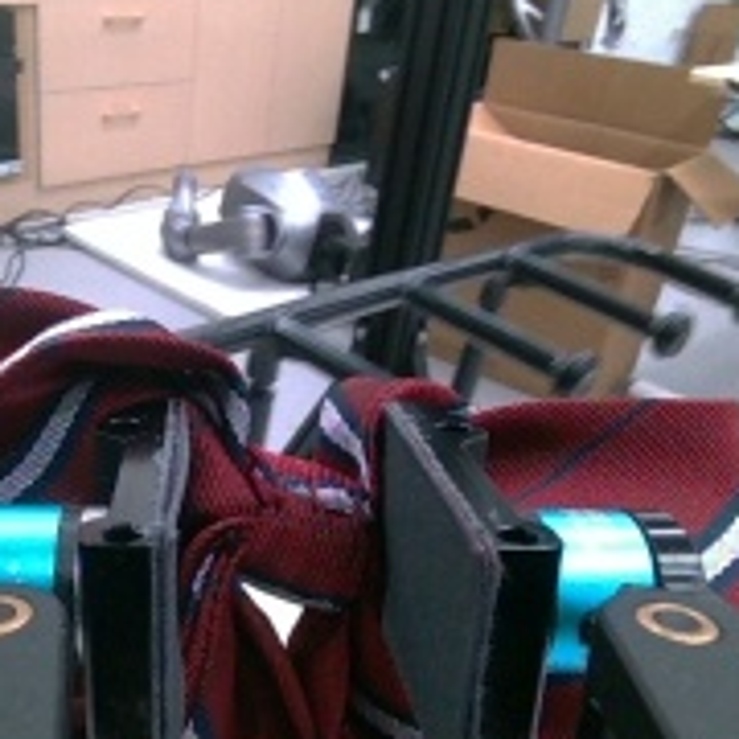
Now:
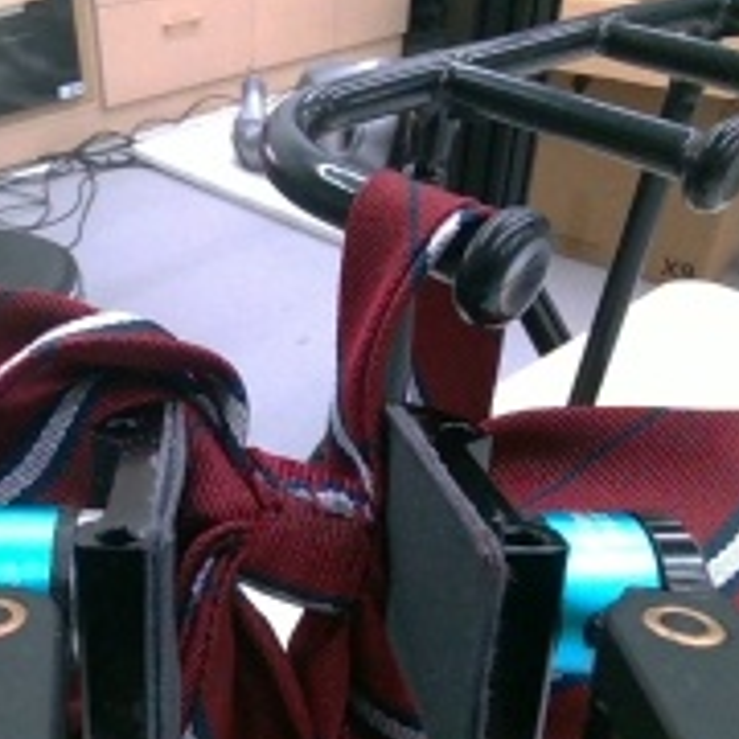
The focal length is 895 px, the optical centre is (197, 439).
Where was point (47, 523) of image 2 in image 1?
on the gripper
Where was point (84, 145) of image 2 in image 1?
[16, 221]
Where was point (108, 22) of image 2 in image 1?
[50, 108]
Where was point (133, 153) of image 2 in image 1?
[64, 234]
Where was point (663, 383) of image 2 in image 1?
hidden
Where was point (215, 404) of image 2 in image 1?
on the gripper
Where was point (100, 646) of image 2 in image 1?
on the gripper
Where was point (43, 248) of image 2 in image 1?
out of view
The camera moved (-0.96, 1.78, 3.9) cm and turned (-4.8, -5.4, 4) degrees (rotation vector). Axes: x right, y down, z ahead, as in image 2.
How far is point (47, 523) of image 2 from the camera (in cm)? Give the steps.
Same point in image 1: it moves with the camera, so can't triangulate
Depth ≈ 8.5 cm
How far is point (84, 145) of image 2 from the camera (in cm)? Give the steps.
Same point in image 1: (16, 221)
Lens distortion: small
Without the rotation = (16, 221) rotated by (4.8, 5.4, -4) degrees = (82, 154)
Shift in y = 154 - 145 = 9 px, too small to triangulate
Depth ≈ 264.5 cm
